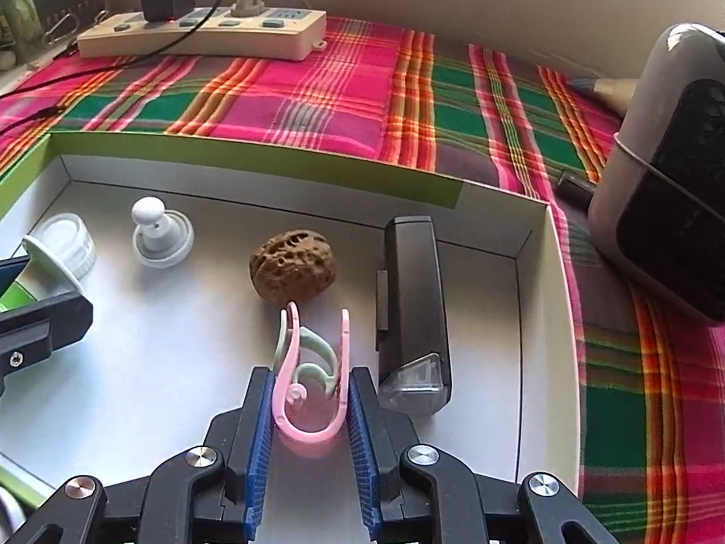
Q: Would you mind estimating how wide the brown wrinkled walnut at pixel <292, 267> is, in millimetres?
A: Around 29 mm across.
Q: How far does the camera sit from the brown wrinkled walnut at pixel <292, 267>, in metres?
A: Somewhere near 0.132 m.
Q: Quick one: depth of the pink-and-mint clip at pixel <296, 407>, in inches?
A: 4.2 in.
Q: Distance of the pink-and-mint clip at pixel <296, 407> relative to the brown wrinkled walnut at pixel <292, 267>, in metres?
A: About 0.047 m, straight-line.
